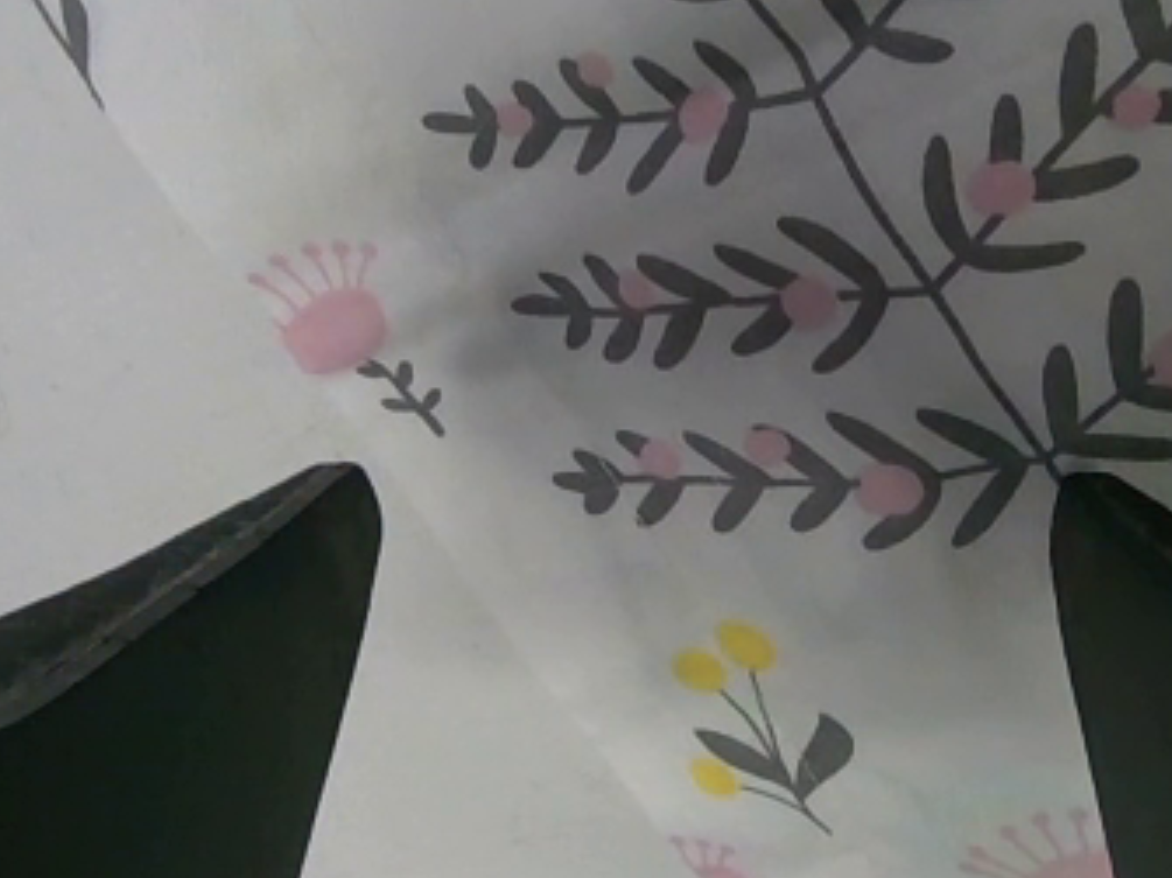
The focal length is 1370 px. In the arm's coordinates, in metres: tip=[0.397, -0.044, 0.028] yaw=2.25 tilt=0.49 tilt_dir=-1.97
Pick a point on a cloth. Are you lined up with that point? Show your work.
Cloth: at (865, 5)
Where the gripper would land: (733, 454)
Offset right in the picture ≈ 0.014 m
Offset up in the picture ≈ 0.053 m
Picture right, in the arm's axes = (cos(yaw), sin(yaw)) = (cos(2.25), sin(2.25)) = (-0.628, 0.778)
Picture up, in the arm's axes = (-sin(yaw), cos(yaw)) = (-0.778, -0.628)
Move = offset right × picture right + offset up × picture up = 0.014 × (-0.628, 0.778) + 0.053 × (-0.778, -0.628) = (-0.050, -0.022) m
Goal = tip + move = (0.397, -0.044) + (-0.050, -0.022) = (0.347, -0.066) m
Length of the move = √((-0.050)² + (-0.022)²) = 0.055 m
Lined up (within 0.02 m)? 0.055 ≥ 0.02, so no
